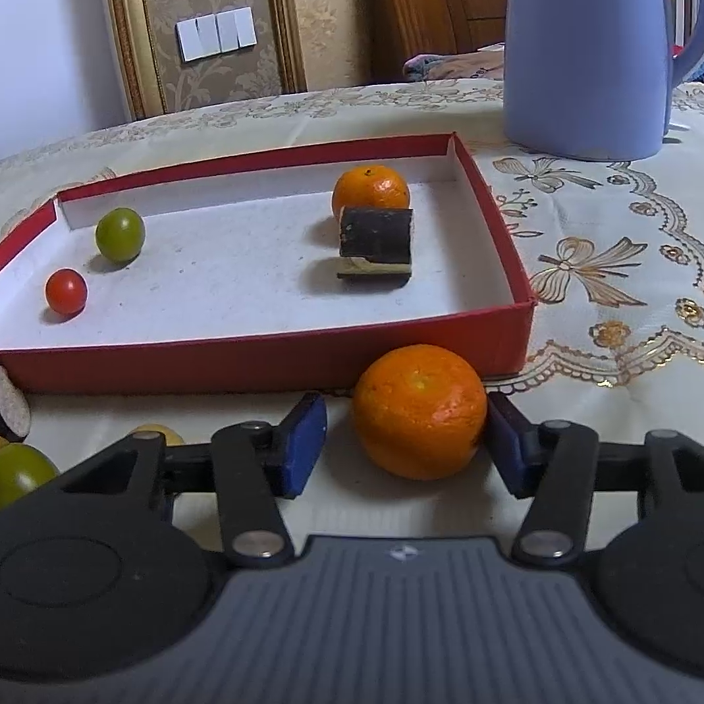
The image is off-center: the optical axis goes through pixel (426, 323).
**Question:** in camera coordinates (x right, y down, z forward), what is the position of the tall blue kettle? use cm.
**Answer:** (14.5, -16.4, 33.0)

